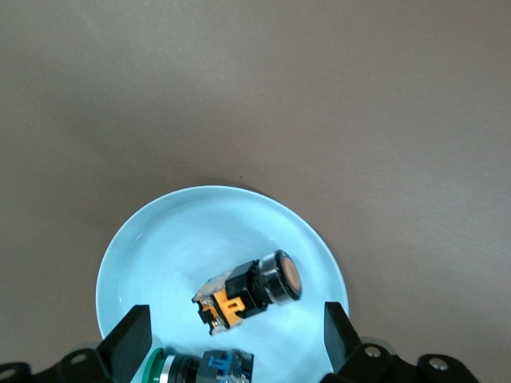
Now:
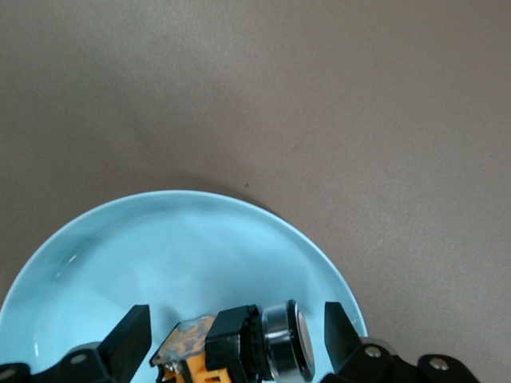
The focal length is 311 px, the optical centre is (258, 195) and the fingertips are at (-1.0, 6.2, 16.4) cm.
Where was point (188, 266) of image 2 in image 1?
[211, 238]
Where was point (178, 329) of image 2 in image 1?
[209, 282]
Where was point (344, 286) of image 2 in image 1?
[321, 243]
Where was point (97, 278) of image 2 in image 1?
[155, 250]
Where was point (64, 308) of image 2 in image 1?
[135, 272]
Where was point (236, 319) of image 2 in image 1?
[245, 268]
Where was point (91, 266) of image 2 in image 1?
[150, 243]
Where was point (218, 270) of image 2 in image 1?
[231, 239]
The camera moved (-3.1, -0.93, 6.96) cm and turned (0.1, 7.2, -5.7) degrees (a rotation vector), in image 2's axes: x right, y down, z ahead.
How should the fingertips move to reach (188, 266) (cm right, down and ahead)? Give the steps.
In image 1: (211, 238)
Lens distortion: small
Corrected for the turn = (211, 238) rotated by (-0.1, -7.2, 5.7) degrees = (166, 233)
Disparity in y = 233 - 266 = -33 px
Pixels from centre = 233 - 195 = 38 px
Depth = (focal length * move down - pixels from centre * move ahead) / disparity = (311 * (-0.93) - 38 * 6.96) / (-33) = (-289.23 - 264.48) / (-33) = -553.71 / (-33) = 16.8 cm
Right of the camera = (x - centre x) * depth / focal length = (188 - 258) * 16.8 / 311 = -3.8 cm
Down from the camera = (y - centre y) * depth / focal length = (266 - 195) * 16.8 / 311 = 3.8 cm
From the fingertips = (right, down, depth) - fingertips = (-3.8, 3.8, 16.8) - (-1.0, 6.2, 16.4) = (-2.8, -2.4, 0.4) cm
Between the fingers? no
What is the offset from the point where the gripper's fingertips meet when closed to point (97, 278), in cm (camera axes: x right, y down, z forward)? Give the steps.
In image 1: (155, 250)
Lens distortion: small
Corrected for the turn = (155, 250) rotated by (-0.1, -7.2, 5.7) degrees = (104, 240)
Disparity in y = 240 - 278 = -38 px
Pixels from centre = 240 - 195 = 45 px
Depth = (focal length * move down - pixels from centre * move ahead) / disparity = (311 * (-0.93) - 45 * 6.96) / (-38) = (-289.23 - 313.2) / (-38) = -602.43 / (-38) = 15.9 cm
Right of the camera = (x - centre x) * depth / focal length = (97 - 258) * 15.9 / 311 = -8.2 cm
Down from the camera = (y - centre y) * depth / focal length = (278 - 195) * 15.9 / 311 = 4.2 cm
From the fingertips = (right, down, depth) - fingertips = (-8.2, 4.2, 15.9) - (-1.0, 6.2, 16.4) = (-7.2, -2.0, -0.5) cm
Between the fingers? no
